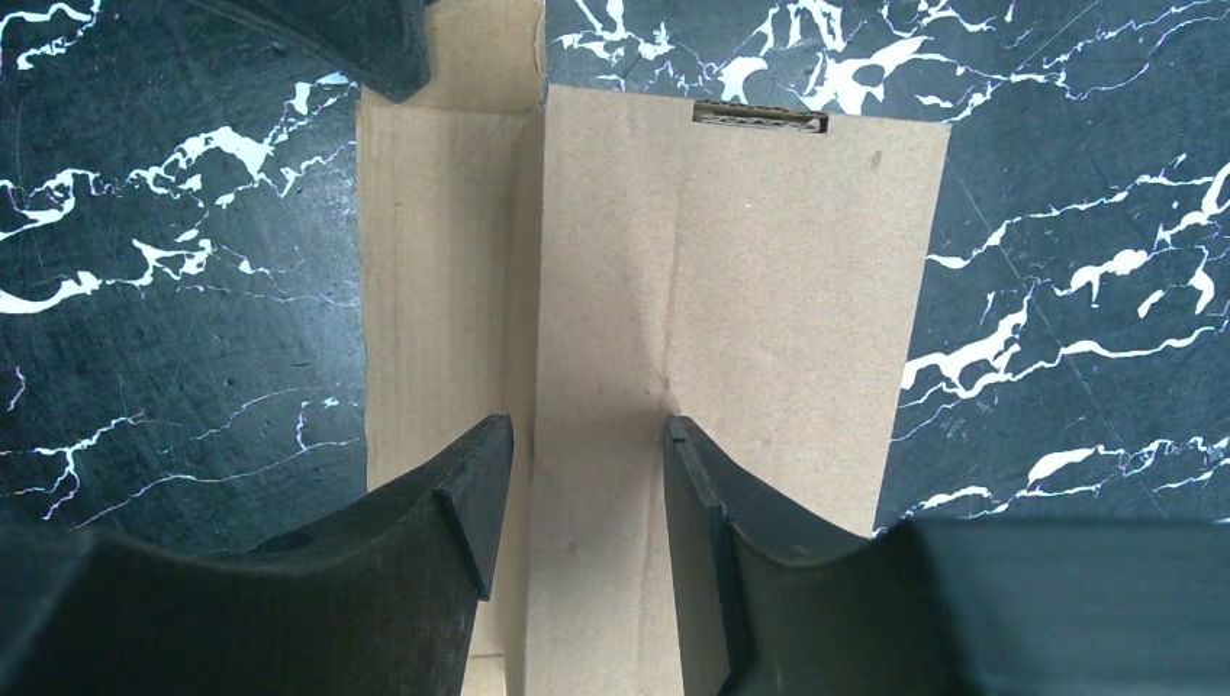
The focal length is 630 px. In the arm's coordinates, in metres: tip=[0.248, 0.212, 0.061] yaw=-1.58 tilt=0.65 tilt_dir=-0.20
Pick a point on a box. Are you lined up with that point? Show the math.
Box: at (643, 254)
Spot straight below the gripper: (583, 428)
Offset right in the image: about 0.014 m
Offset up in the image: about 0.041 m
Image right, in the arm's axes = (cos(yaw), sin(yaw)) = (cos(-1.58), sin(-1.58)) = (-0.009, -1.000)
Image up, in the arm's axes = (-sin(yaw), cos(yaw)) = (1.000, -0.009)
Move = offset right * image right + offset up * image up = 0.014 * (-0.009, -1.000) + 0.041 * (1.000, -0.009) = (0.041, -0.014) m
Goal = tip + move = (0.248, 0.212) + (0.041, -0.014) = (0.289, 0.198) m
Distance to move = sqrt(0.041^2 + (-0.014)^2) = 0.043 m
Lined up (within 0.02 m)? 0.043 >= 0.02, so no
